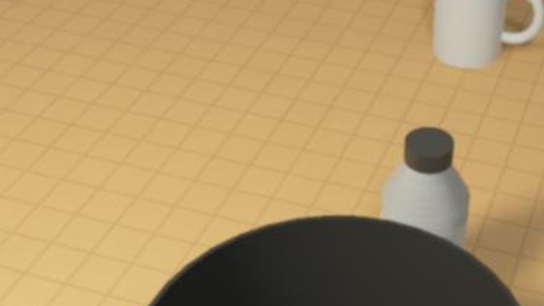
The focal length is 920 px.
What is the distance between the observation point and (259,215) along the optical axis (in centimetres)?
70.0

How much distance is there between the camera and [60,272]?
667 millimetres

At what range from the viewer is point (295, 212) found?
2.298 ft

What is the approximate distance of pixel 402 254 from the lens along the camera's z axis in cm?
52.4

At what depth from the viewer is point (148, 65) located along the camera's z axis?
87.3cm

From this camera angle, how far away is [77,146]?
0.781m

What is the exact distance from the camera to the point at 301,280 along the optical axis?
0.549 meters
